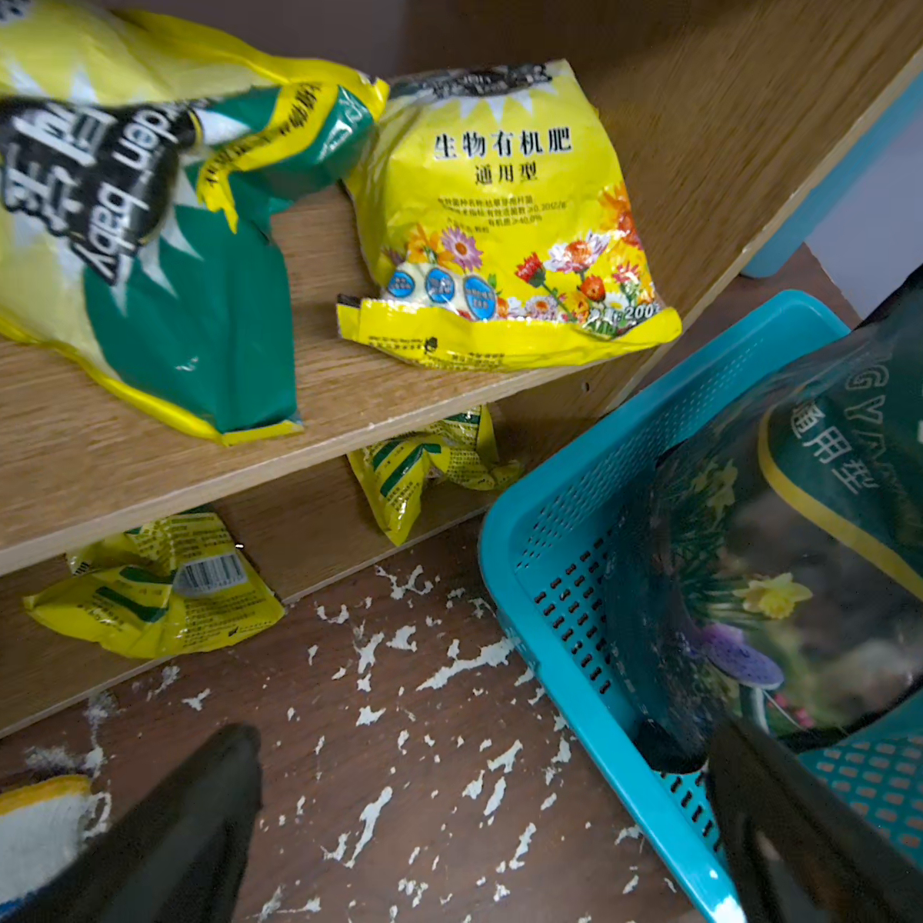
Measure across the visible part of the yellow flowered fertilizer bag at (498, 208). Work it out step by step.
True size ~ 10.1 cm
Edges: (486, 71), (514, 369)
Apparent size = sqrt((514 - 486)**2 + (369 - 71)**2) = 299 px
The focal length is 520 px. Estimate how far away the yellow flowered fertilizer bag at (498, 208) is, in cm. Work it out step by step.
Distance = focal length * true size / apparent size = 520 * 10.1 / 299 = 17.6 cm
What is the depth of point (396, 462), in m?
0.273
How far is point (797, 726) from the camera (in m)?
0.203
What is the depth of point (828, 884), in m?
0.065
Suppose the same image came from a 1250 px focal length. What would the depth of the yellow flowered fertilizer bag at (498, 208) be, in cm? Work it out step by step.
Distance = focal length * true size / apparent size = 1250 * 10.1 / 299 = 42.2 cm
